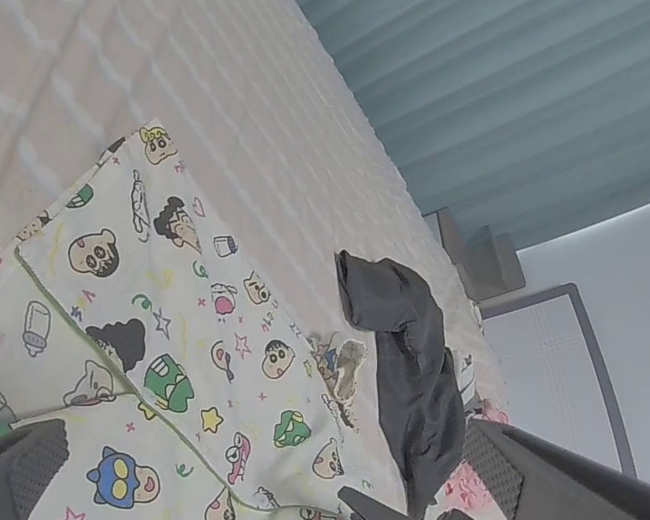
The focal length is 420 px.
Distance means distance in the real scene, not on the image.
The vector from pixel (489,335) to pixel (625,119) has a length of 3.5 ft.
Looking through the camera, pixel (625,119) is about 4.9 ft away.
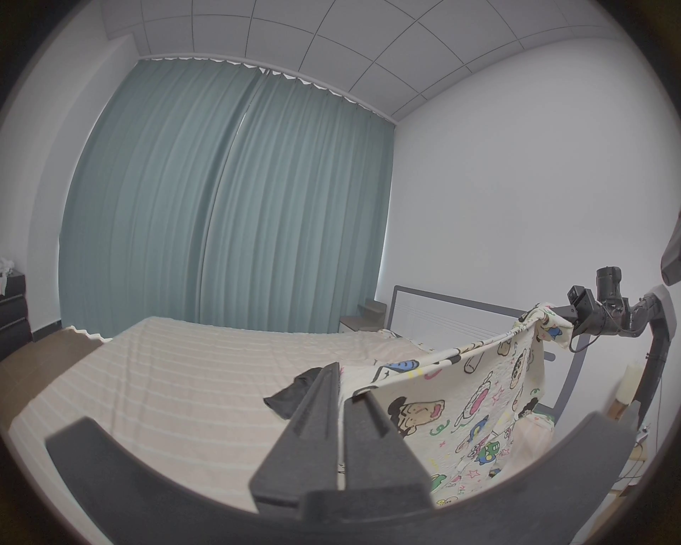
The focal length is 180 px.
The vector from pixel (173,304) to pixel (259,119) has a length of 5.8 ft.
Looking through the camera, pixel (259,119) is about 4.3 ft away.
